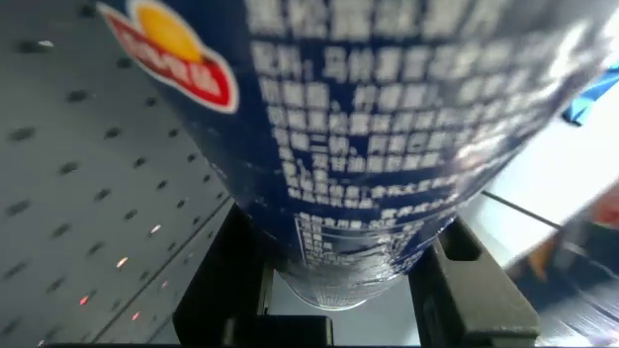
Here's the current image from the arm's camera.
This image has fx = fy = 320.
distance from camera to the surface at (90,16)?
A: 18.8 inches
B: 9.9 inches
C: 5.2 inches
C
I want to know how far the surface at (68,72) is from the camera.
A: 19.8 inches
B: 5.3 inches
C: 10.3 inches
B
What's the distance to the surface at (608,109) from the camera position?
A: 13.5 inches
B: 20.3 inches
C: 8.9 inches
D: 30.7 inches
A
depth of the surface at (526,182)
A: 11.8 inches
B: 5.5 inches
A
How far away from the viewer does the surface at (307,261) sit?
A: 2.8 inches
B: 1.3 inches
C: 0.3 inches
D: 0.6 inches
A
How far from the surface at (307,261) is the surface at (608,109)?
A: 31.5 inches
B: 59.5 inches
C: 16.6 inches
C
